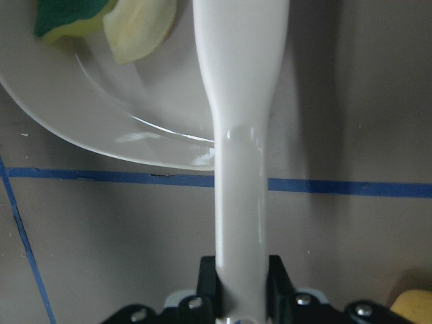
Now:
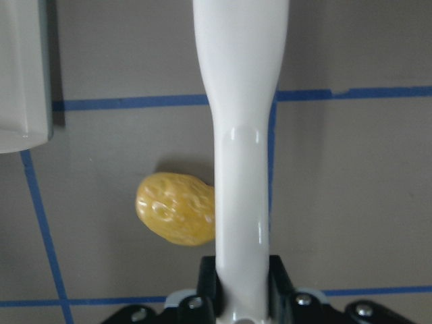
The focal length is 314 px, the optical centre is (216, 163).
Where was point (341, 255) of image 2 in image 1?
out of view
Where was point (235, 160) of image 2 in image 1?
moved
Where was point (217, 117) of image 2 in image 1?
moved
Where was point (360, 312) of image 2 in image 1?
on the gripper
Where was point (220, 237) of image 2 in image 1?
moved
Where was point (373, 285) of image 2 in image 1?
out of view
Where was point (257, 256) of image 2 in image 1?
moved
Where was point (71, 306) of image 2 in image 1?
out of view
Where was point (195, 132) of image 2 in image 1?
out of view
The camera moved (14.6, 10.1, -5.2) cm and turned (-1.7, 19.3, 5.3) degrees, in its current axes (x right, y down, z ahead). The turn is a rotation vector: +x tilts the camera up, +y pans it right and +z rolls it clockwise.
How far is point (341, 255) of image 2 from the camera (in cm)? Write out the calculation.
Same point in image 1: out of view, so can't triangulate
Depth by eye ≈ 37.2 cm
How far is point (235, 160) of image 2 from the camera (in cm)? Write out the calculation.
Same point in image 1: it moved, so can't triangulate
Depth by eye ≈ 14.0 cm
